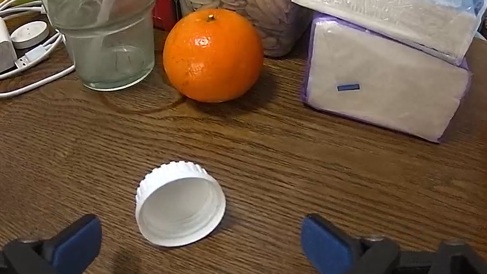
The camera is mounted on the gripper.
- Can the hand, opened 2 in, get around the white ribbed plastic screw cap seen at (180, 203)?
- Yes.
